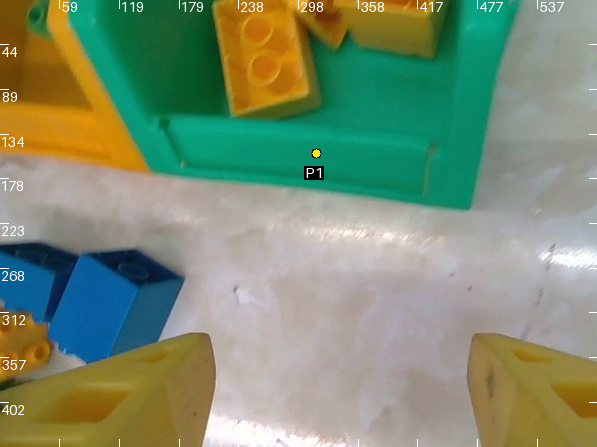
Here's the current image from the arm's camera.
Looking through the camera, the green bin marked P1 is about 0.150 meters away.
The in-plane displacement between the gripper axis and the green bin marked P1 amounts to 0.008 meters left and 0.017 meters up.
